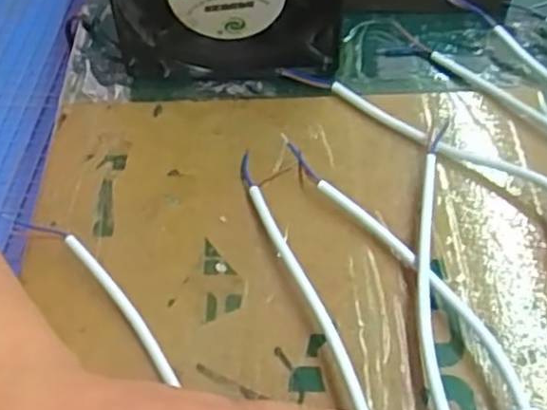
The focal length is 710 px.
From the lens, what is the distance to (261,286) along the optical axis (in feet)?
1.043

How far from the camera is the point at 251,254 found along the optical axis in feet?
1.075

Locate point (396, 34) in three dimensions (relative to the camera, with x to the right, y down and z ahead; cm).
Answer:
(7.2, -10.0, 41.4)

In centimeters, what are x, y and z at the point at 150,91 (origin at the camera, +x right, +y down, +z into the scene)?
(-6.9, -6.4, 39.4)

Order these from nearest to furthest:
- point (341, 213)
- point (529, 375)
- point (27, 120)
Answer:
point (529, 375)
point (341, 213)
point (27, 120)

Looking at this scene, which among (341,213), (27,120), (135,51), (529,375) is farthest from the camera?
(27,120)

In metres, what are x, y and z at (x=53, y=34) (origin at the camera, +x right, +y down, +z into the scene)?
(-0.269, -0.209, 0.846)

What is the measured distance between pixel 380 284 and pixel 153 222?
0.364 ft

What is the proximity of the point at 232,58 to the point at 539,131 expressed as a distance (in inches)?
6.63

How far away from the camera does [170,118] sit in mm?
381

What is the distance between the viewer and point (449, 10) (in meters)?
0.425

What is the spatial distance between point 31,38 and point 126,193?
58.6 cm

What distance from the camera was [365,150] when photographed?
367mm

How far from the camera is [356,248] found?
0.328m

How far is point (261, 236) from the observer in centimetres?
33.1

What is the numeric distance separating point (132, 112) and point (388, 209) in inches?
5.81

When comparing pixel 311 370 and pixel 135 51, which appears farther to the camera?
pixel 135 51

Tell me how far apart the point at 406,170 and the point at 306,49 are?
8.9cm

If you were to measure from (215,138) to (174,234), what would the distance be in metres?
0.062

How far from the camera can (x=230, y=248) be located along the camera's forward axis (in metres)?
0.331

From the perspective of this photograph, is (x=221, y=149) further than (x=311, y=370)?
Yes

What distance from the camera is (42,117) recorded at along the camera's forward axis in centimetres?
80.7

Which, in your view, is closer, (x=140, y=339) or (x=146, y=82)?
(x=140, y=339)
